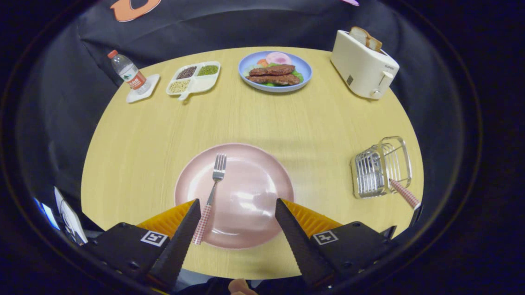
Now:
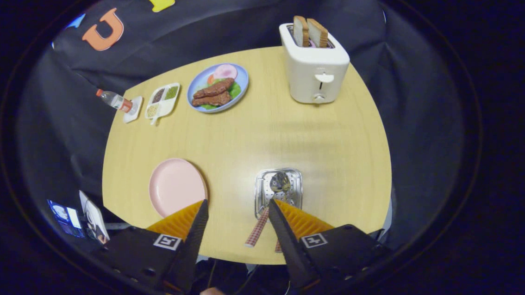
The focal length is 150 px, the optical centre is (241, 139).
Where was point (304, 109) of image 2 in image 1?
[361, 103]
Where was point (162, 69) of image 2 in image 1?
[183, 53]
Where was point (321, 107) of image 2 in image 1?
[373, 103]
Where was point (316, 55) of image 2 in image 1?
[382, 57]
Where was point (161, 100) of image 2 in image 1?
[194, 76]
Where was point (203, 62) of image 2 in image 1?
[245, 49]
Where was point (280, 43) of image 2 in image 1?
[313, 48]
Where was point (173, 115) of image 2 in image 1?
[214, 92]
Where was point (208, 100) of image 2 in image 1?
[272, 78]
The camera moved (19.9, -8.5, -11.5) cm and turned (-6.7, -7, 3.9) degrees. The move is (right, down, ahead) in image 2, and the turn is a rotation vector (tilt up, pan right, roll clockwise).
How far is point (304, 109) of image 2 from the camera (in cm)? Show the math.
Same point in image 1: (361, 103)
Lens distortion: too large to triangulate
Estimated depth ≈ 36.0 cm
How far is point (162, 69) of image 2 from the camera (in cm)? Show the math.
Same point in image 1: (183, 53)
Lens distortion: too large to triangulate
Estimated depth ≈ 67.6 cm
